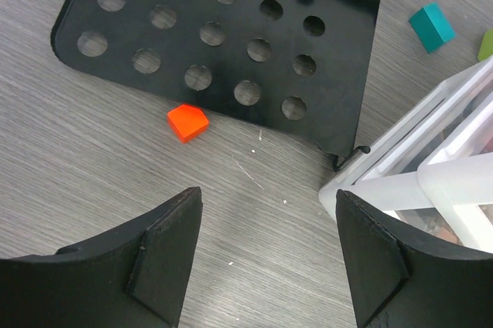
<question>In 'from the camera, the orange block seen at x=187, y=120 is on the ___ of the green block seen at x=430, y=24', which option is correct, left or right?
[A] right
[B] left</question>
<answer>[B]</answer>
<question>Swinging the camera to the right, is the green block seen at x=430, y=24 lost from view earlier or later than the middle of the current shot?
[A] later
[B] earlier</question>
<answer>[A]</answer>
